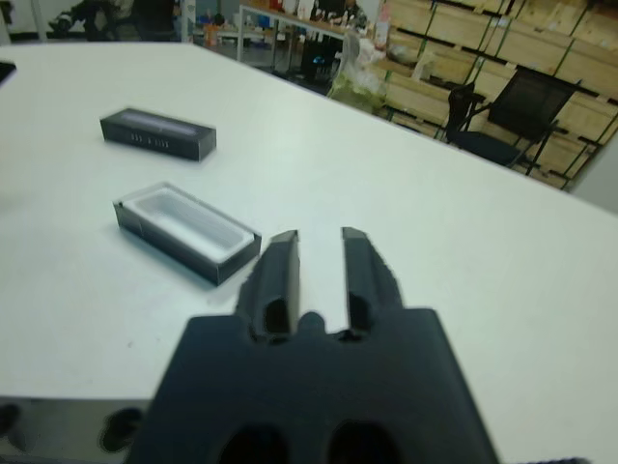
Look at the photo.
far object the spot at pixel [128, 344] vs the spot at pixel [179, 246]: The spot at pixel [179, 246]
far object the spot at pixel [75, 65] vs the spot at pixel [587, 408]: The spot at pixel [75, 65]
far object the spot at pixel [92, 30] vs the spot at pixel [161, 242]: The spot at pixel [92, 30]
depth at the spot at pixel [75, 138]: 31.9 centimetres
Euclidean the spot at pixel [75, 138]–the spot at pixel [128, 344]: 28.8 centimetres
